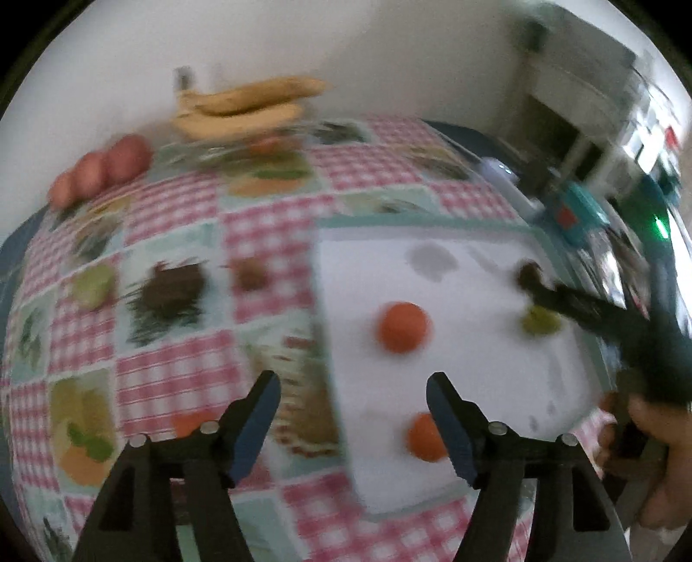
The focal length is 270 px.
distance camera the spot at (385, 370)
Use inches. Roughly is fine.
8 in
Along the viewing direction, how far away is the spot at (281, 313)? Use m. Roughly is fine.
0.21 m
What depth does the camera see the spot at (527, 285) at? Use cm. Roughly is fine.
24 cm
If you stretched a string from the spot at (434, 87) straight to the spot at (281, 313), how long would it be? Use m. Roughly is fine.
0.54 m
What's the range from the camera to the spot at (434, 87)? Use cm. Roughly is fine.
39 cm
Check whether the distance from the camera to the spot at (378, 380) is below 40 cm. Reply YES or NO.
YES
